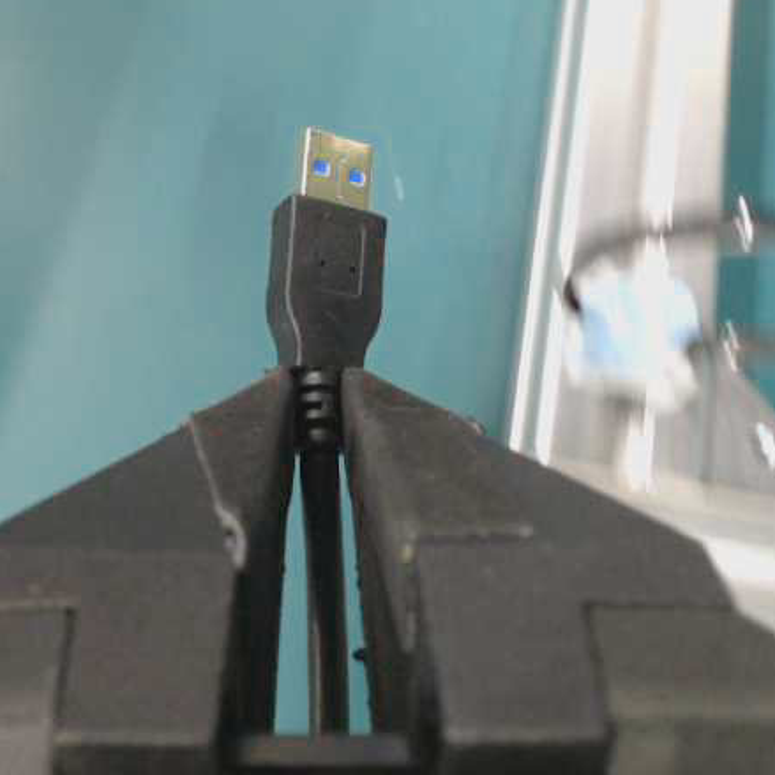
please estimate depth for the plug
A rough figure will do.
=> ~17 cm.
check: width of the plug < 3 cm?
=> Yes.
